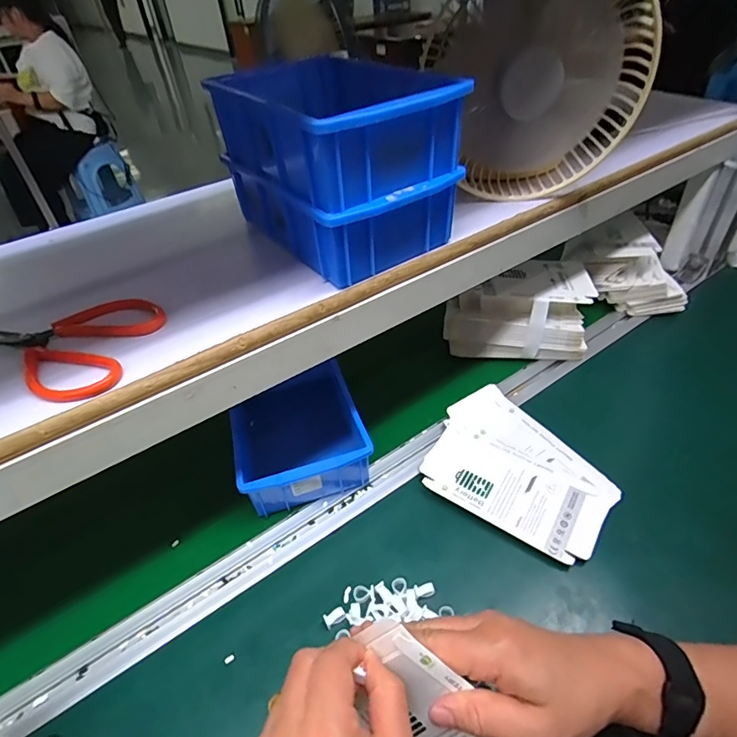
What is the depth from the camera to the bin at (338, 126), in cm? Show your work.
Edge pixels: (221, 134), (473, 87)
True size across the view ≈ 20.4 cm
Apparent size = √((473 - 221)² + (134 - 87)²) = 256 px
Focal length ≈ 470 px
Depth = focal length × true size / apparent size = 470 × 20.4 / 256 = 37.5 cm
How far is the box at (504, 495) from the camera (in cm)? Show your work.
Edge pixels: (433, 445), (598, 537)
True size across the view ≈ 19.2 cm
Apparent size = √((598 - 433)² + (537 - 445)²) = 189 px
Depth = focal length × true size / apparent size = 470 × 19.2 / 189 = 47.7 cm
